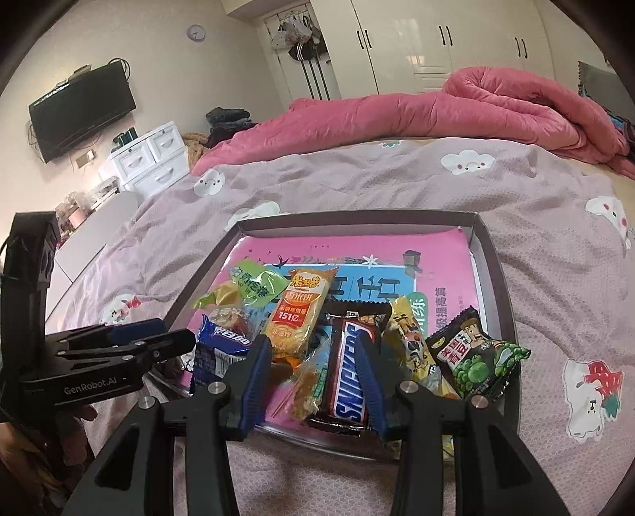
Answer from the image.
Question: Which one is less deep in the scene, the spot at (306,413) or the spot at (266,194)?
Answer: The spot at (306,413).

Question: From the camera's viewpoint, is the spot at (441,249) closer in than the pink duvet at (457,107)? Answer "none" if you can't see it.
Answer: Yes.

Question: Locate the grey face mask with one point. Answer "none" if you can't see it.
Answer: none

